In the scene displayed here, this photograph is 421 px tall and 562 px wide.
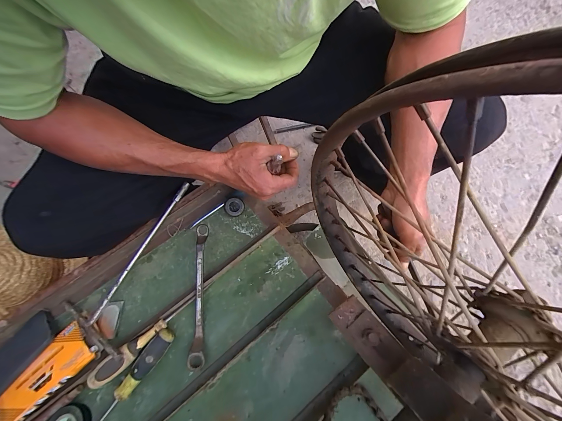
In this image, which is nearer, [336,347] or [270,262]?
[336,347]

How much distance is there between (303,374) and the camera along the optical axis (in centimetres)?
33.8

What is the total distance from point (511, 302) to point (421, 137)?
0.226 meters

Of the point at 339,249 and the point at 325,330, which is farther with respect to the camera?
the point at 339,249

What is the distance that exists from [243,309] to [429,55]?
0.459 metres

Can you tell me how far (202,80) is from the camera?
0.962 ft

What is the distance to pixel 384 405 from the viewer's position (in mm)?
313

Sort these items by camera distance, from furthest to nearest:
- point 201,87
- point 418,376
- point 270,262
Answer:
point 270,262
point 201,87
point 418,376

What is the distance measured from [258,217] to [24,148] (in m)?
1.166

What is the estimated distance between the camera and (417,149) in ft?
1.128

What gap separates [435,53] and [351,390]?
0.451 m

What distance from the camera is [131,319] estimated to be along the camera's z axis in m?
0.412

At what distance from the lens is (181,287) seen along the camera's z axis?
1.397ft

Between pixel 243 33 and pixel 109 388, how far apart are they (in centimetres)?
53.8

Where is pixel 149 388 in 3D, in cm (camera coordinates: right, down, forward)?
(-20.1, 27.2, 36.3)

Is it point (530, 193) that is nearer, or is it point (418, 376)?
point (418, 376)

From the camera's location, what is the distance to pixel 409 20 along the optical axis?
288 millimetres

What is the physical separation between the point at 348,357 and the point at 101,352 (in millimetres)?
388

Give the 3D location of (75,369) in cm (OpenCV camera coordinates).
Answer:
(-32.3, 25.0, 37.2)

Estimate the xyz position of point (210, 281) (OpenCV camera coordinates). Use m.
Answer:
(-0.121, 0.122, 0.409)

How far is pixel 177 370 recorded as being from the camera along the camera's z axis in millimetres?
363

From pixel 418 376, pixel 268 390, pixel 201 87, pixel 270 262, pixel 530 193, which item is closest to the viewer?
pixel 418 376

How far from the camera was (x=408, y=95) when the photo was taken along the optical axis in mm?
135
